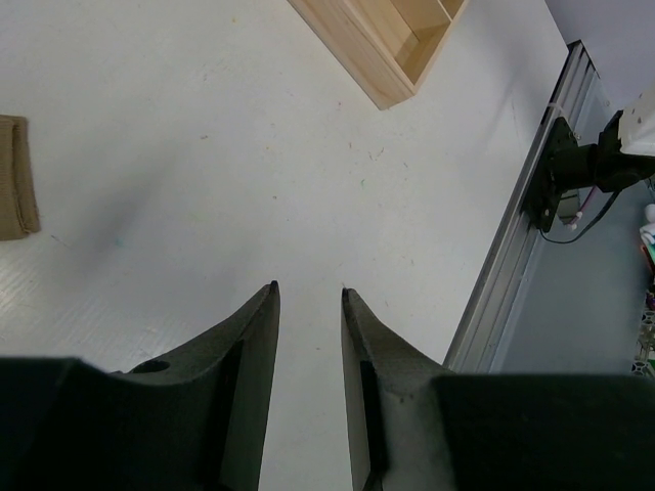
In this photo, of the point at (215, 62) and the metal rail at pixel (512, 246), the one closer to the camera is the point at (215, 62).
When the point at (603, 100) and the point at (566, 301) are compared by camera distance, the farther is the point at (603, 100).
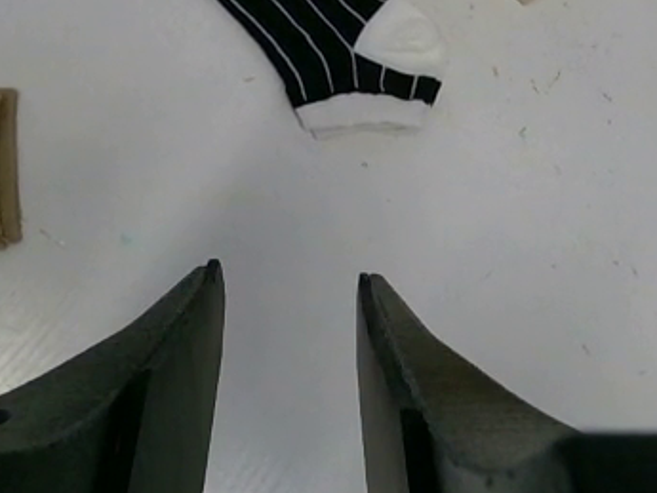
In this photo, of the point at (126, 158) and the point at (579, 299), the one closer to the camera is the point at (126, 158).
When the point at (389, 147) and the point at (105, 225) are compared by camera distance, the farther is the point at (389, 147).
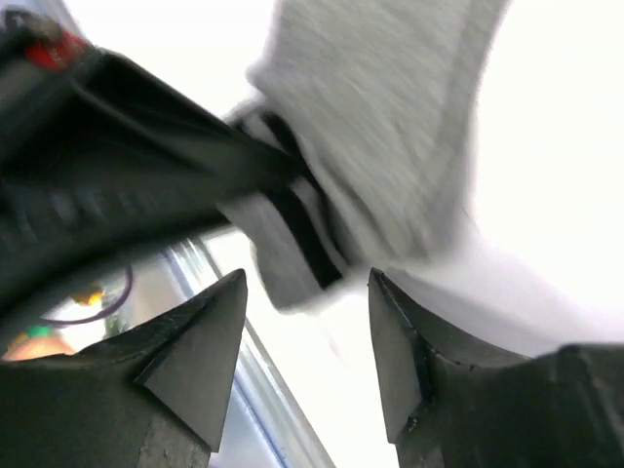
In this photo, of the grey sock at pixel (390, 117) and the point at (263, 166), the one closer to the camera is the grey sock at pixel (390, 117).
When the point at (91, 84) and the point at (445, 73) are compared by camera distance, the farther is the point at (91, 84).
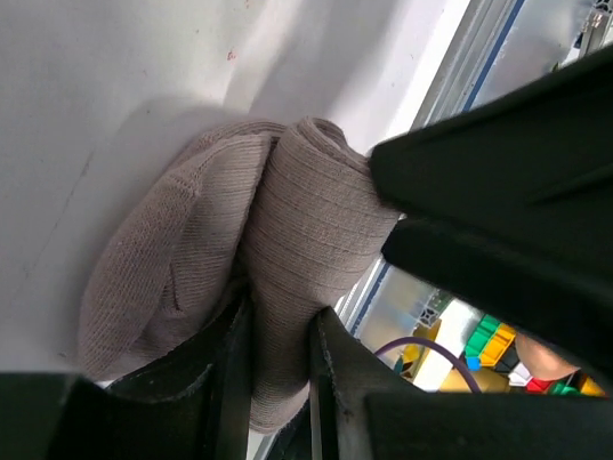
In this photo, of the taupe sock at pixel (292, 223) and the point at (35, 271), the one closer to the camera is the point at (35, 271).
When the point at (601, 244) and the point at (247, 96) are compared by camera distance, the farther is the point at (247, 96).
